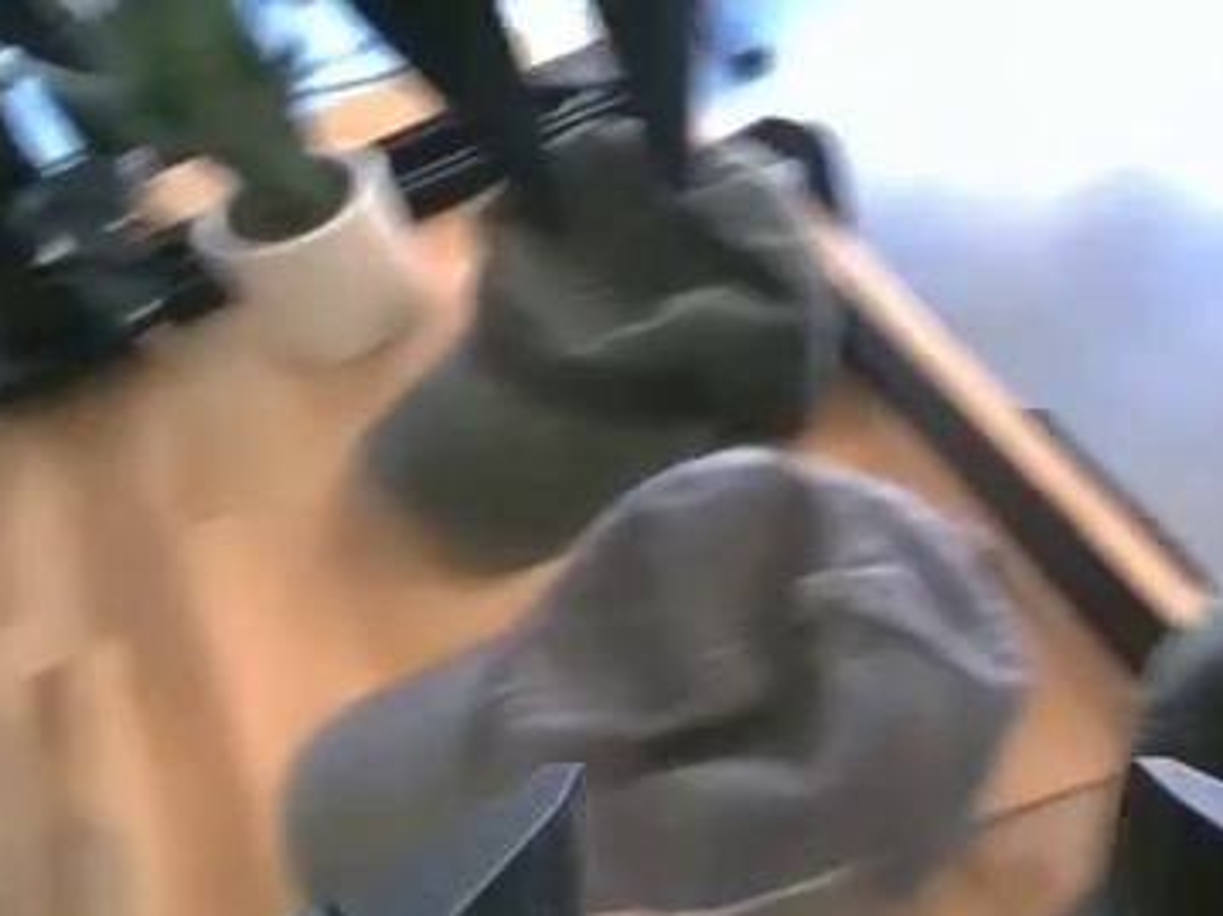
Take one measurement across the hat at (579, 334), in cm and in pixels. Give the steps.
True size ≈ 23.3 cm
Endpoints: (362, 443), (797, 226)
Apparent size = √((797 - 362)² + (443 - 226)²) = 486 px
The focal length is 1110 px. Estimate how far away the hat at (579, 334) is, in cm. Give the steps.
Depth = focal length · true size / apparent size = 1110 · 23.3 / 486 = 53.2 cm
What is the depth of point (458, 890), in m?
0.075
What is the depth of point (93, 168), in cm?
66.8
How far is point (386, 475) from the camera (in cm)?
51.7
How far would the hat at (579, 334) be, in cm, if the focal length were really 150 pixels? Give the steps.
Depth = focal length · true size / apparent size = 150 · 23.3 / 486 = 7.2 cm
